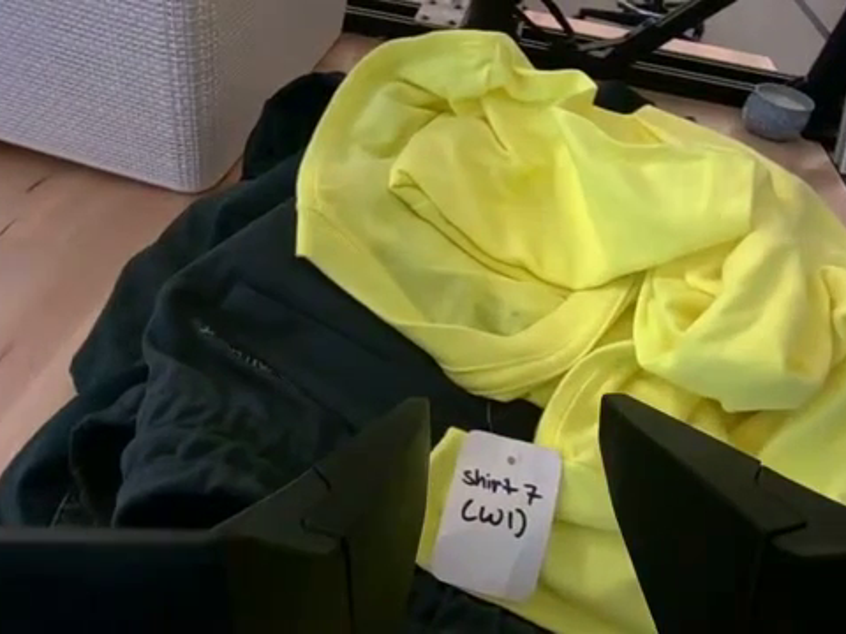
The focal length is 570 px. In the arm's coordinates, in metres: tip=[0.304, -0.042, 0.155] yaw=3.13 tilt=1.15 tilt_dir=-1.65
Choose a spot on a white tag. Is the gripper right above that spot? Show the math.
White tag: at (494, 516)
Going straight down, the gripper lands at: (449, 601)
Gap right in the image ≈ 0.014 m
Gap up in the image ≈ 0.024 m
Image right, in the arm's axes = (cos(yaw), sin(yaw)) = (cos(3.13), sin(3.13)) = (-1.000, 0.012)
Image up, in the arm's axes = (-sin(yaw), cos(yaw)) = (-0.012, -1.000)
Move = gap right × image right + gap up × image up = 0.014 × (-1.000, 0.012) + 0.024 × (-0.012, -1.000) = (-0.014, -0.024) m
Goal = tip + move = (0.304, -0.042) + (-0.014, -0.024) = (0.290, -0.066) m
Distance to move = √((-0.014)² + (-0.024)²) = 0.028 m
Lined up (within 0.02 m)? 0.028 ≥ 0.02, so no
